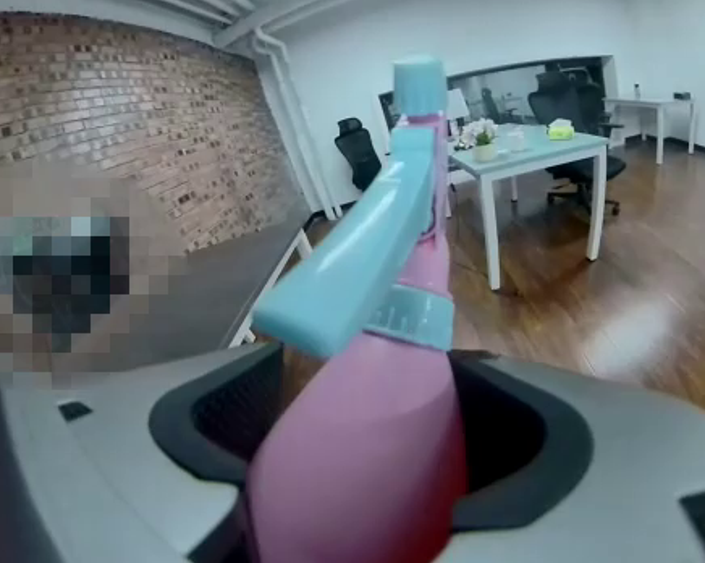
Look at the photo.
Depth estimate for the spot at pixel x=553, y=194, please. (in metres) Leave out the unit.
=> 1.74
Can you tell if the spot at pixel x=259, y=89 is closer to the camera than the spot at pixel x=421, y=337? (Y/N)
=> N
The spot at pixel x=464, y=130 and the spot at pixel x=327, y=130: which one is nearer to the camera?
=> spot at pixel x=464, y=130
How far into the scene is the spot at pixel x=350, y=39, counting from the camera (metres)? Leave out the unit.
=> 1.90
the depth at the spot at pixel x=254, y=149 (metres)? Leave out the unit.
=> 2.21
Distance of the spot at pixel x=421, y=337 relative to the spot at pixel x=464, y=130 (metres)? Leave out the unit.
=> 1.28
Give the 3D distance separating the spot at pixel x=254, y=149 and the spot at pixel x=259, y=89. (in metres) Leave out the unit.
=> 0.99
